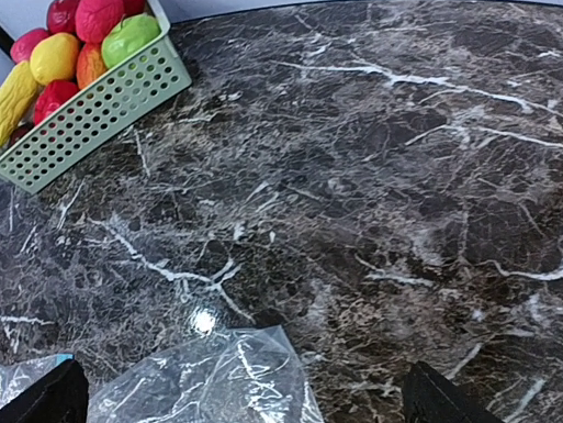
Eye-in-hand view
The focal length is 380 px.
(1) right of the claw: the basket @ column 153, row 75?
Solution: No.
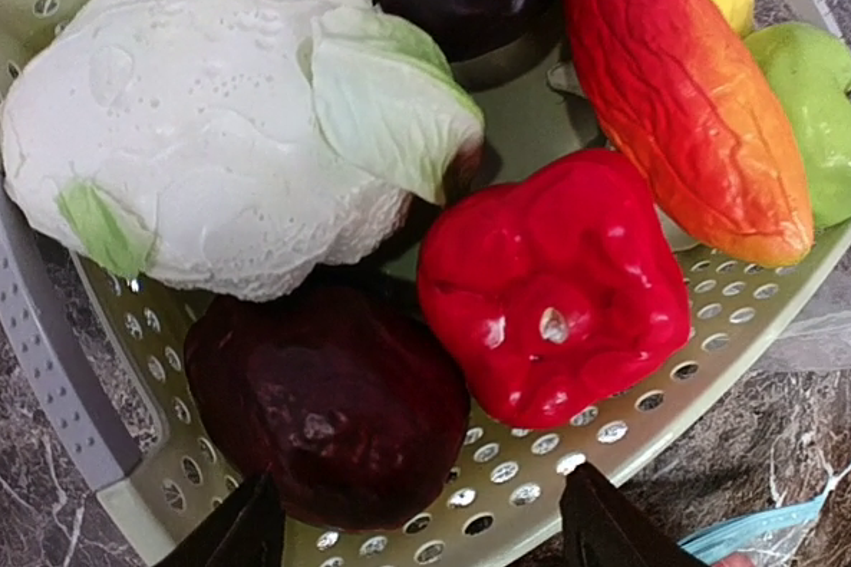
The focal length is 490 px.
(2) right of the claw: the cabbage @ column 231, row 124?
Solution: No.
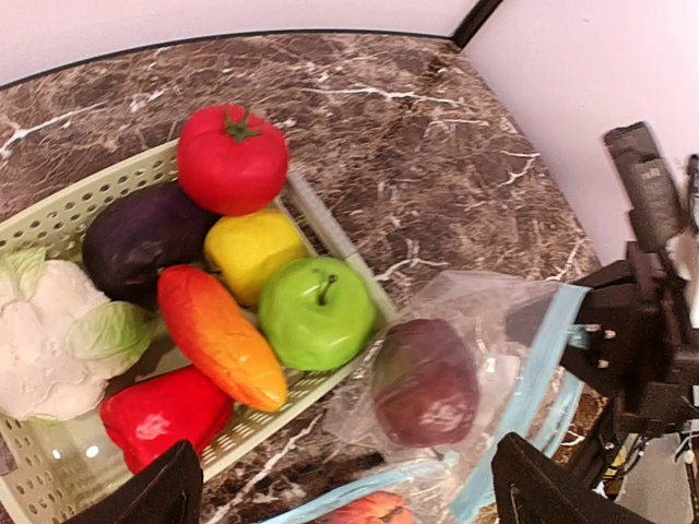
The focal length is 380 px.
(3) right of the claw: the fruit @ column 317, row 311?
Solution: No.
